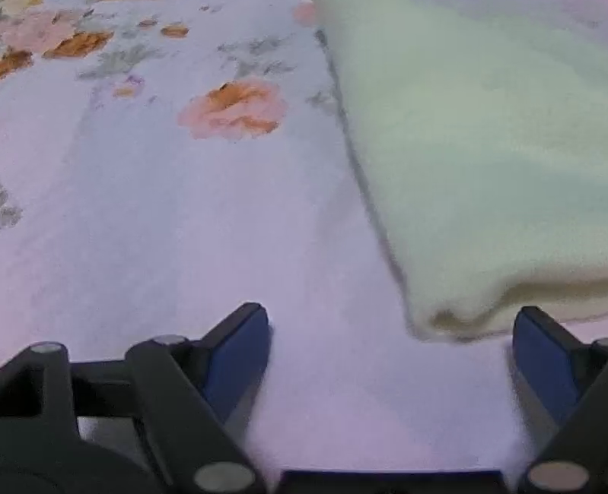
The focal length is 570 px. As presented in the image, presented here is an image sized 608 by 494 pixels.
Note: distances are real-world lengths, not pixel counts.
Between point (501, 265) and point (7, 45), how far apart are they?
32.4 cm

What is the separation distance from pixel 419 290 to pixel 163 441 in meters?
0.093

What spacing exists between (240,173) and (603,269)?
125mm

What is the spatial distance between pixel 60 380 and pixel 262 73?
0.222m

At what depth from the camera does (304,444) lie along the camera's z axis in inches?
4.62

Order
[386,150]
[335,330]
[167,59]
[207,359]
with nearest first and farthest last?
1. [207,359]
2. [335,330]
3. [386,150]
4. [167,59]

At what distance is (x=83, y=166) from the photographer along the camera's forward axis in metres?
0.198

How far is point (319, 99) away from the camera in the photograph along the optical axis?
0.255m

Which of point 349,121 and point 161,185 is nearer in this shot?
point 161,185

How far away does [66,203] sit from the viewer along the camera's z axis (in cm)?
17.8

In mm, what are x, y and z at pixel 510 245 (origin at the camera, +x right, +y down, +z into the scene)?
(58, 0, 152)

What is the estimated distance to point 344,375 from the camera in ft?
0.435

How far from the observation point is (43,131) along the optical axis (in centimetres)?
21.9

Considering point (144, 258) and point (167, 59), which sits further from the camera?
point (167, 59)

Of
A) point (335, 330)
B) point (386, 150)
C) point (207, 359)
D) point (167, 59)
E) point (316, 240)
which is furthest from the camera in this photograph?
point (167, 59)

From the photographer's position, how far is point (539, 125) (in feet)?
0.703

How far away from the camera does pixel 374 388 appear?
0.427 ft

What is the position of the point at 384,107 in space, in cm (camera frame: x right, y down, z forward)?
(3.3, -5.7, 22.6)

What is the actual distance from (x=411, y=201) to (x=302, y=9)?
26.4 cm

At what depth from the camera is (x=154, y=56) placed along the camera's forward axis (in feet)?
0.964

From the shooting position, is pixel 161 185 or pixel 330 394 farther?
pixel 161 185

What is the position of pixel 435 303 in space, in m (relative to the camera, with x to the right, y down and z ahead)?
(0.034, 0.015, 0.145)

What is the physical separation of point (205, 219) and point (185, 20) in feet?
0.774
